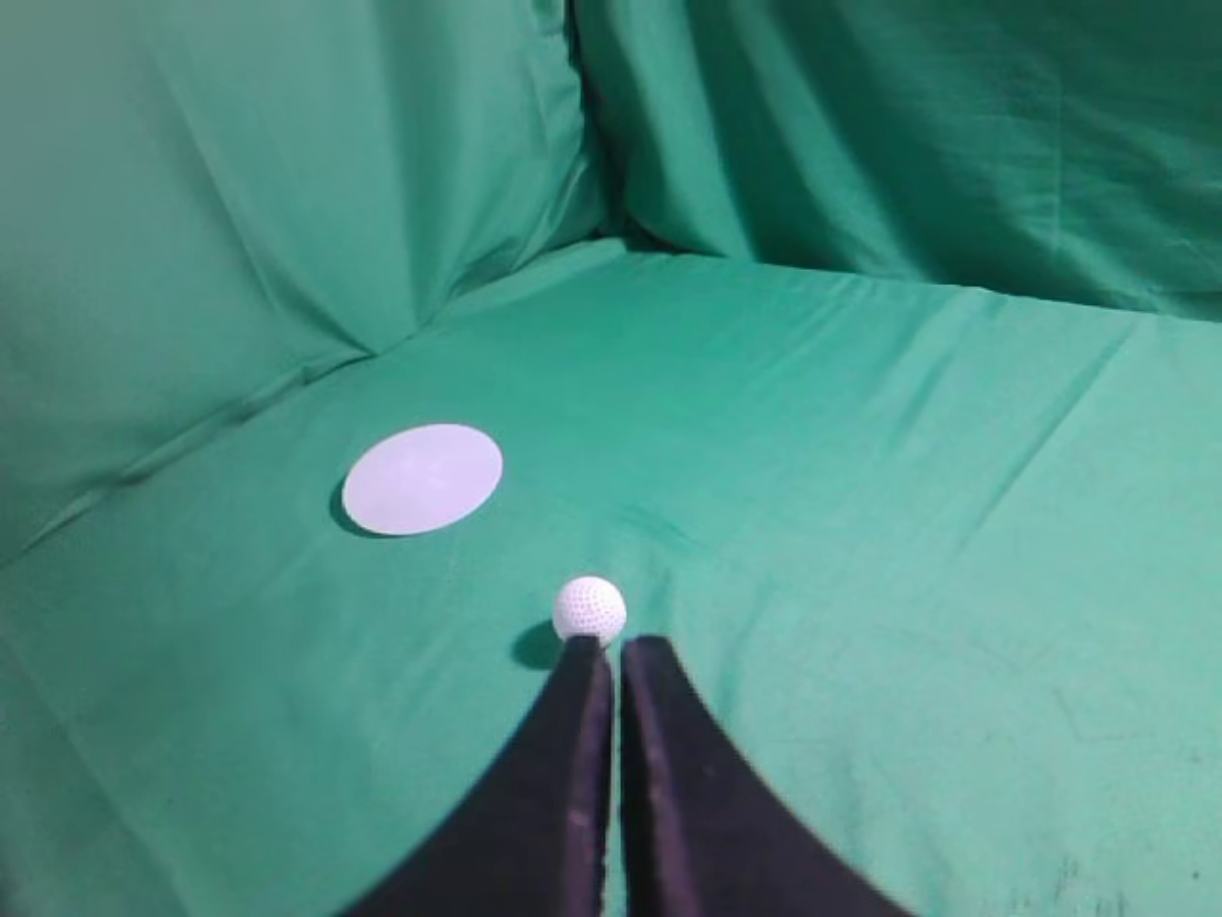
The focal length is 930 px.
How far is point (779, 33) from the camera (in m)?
0.808
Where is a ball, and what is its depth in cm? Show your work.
Position in the image: (589, 608)
Endpoints: (554, 603), (624, 616)
Size in pixels = √((624 − 554)² + (616 − 603)²) = 71 px
Physical size ≈ 3.7 cm
Distance from the camera = focal length × physical size / size in pixels = 930 × 3.7 / 71 = 48.5 cm
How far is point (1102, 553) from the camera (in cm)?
49.1
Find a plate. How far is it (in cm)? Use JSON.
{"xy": [422, 478], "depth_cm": 67.7}
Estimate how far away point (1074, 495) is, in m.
0.531
